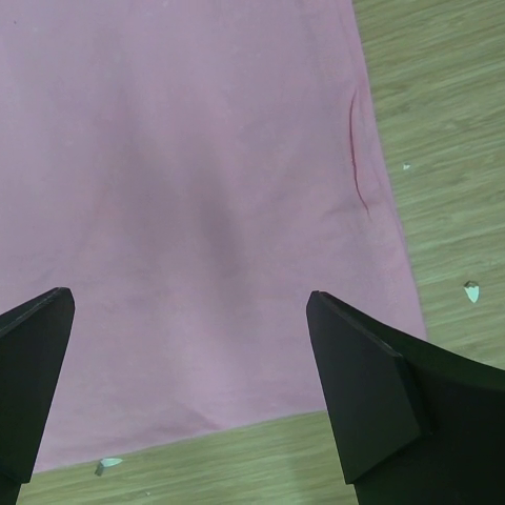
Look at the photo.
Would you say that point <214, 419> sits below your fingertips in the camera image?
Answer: yes
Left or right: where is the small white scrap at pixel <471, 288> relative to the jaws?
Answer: right
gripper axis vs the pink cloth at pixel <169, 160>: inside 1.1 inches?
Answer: no
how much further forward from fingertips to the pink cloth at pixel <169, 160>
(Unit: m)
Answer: approximately 0.137 meters
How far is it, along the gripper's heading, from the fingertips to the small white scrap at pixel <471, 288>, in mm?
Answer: approximately 67 millimeters
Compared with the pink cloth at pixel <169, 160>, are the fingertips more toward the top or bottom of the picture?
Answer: bottom
